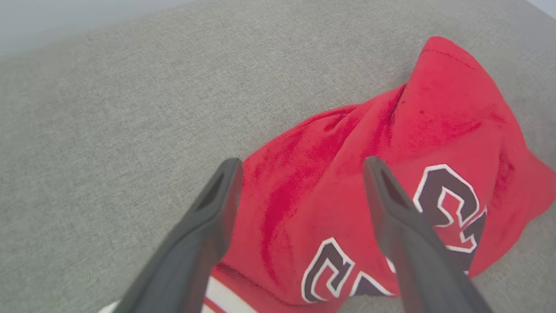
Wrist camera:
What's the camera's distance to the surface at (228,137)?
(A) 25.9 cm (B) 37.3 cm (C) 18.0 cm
(A)
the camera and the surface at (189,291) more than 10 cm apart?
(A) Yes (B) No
(B)
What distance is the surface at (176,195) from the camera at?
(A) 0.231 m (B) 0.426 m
(A)
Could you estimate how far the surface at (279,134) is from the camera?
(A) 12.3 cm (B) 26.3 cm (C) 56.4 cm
(B)
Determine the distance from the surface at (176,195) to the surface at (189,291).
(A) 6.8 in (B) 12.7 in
(A)
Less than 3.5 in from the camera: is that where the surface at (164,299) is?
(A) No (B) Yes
(B)
